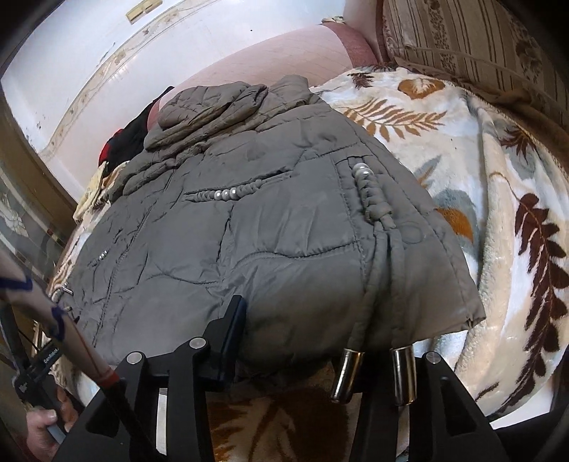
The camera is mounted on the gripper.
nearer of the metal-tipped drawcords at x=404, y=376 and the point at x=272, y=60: The metal-tipped drawcords at x=404, y=376
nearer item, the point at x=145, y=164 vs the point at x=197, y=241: The point at x=197, y=241
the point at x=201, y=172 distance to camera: 26 centimetres
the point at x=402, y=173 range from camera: 12 centimetres
